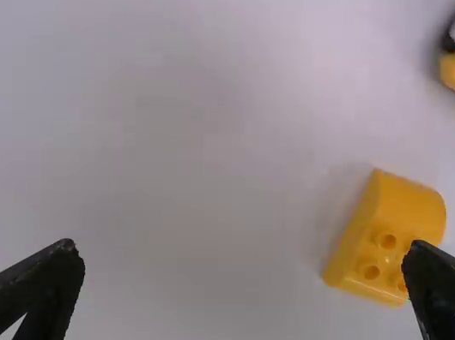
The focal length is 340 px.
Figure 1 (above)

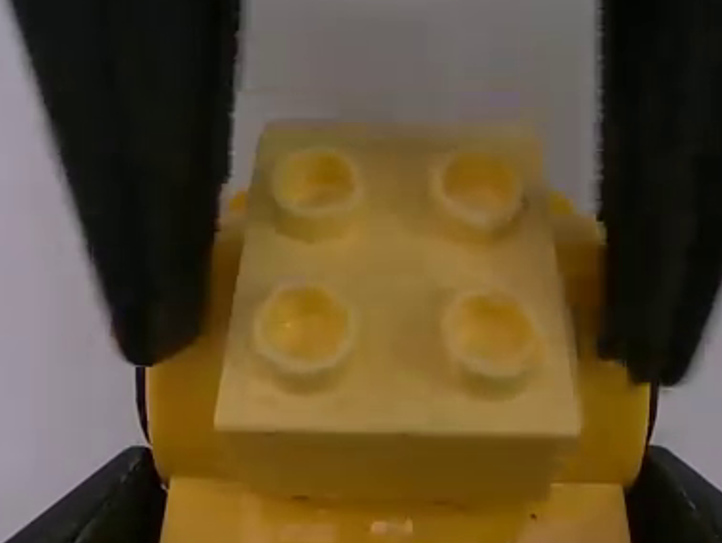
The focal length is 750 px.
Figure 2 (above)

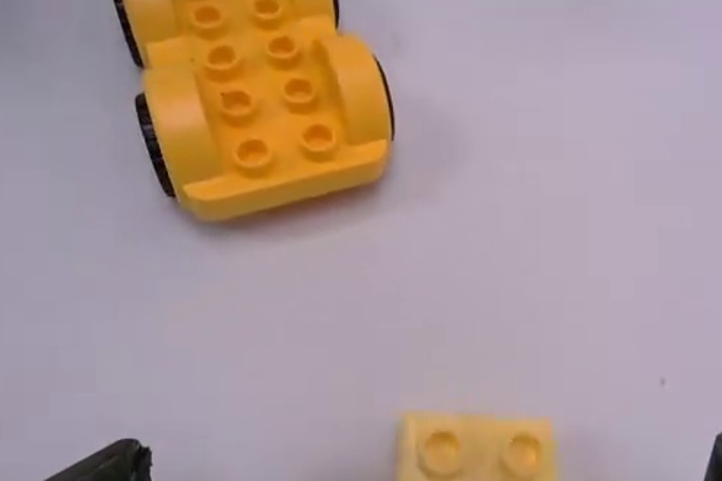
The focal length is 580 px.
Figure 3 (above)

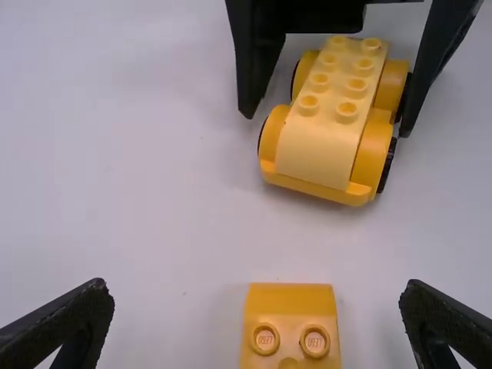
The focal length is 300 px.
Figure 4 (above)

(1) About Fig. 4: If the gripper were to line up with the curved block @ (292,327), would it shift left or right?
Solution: right
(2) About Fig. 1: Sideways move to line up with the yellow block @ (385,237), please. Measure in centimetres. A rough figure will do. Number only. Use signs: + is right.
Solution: 6
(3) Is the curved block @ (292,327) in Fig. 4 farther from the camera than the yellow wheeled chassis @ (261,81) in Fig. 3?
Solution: no
